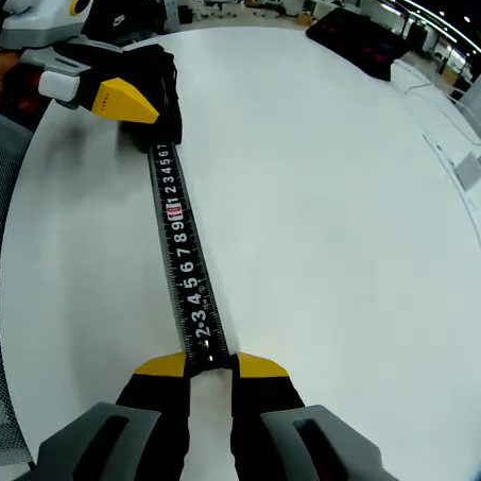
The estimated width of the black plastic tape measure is two centimetres.
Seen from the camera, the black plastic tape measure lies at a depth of eleven centimetres.
